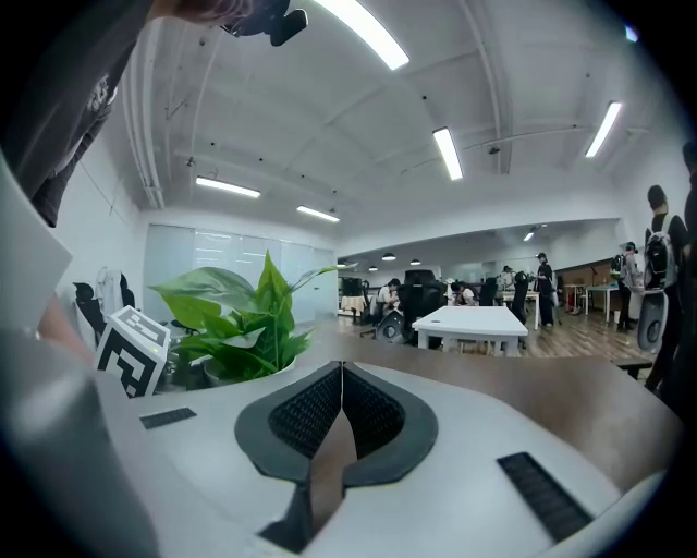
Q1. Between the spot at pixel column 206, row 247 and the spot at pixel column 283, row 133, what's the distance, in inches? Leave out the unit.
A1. 112.5

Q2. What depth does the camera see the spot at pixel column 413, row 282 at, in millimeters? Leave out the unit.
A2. 1671

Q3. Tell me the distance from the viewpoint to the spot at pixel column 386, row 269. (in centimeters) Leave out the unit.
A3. 610.2

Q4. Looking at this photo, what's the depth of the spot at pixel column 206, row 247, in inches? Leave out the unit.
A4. 117.8

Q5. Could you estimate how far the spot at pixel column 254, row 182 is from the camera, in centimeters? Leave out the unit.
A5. 333.4

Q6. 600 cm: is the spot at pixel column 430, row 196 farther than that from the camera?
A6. No

